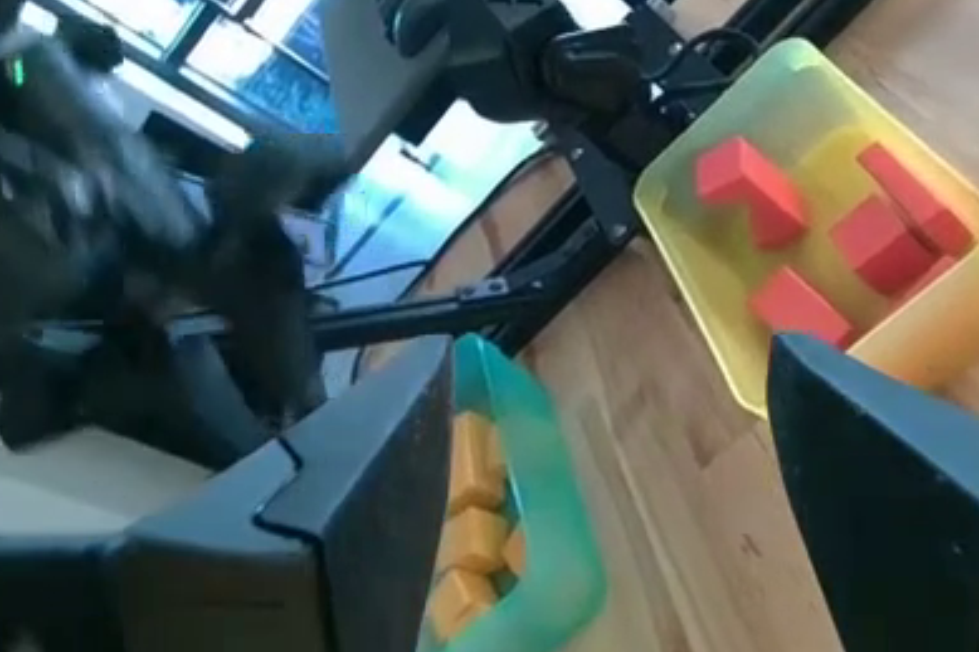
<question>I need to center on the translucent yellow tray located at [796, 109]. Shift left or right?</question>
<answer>right</answer>
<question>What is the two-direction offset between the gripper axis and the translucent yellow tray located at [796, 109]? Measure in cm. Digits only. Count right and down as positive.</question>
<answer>13.1, 4.3</answer>
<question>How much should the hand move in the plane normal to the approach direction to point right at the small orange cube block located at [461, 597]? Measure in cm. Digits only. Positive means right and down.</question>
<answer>-5.5, 30.2</answer>
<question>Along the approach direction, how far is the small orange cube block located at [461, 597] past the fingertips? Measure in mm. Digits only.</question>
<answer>261</answer>
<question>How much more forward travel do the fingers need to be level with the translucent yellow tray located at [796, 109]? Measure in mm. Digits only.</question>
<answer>353</answer>
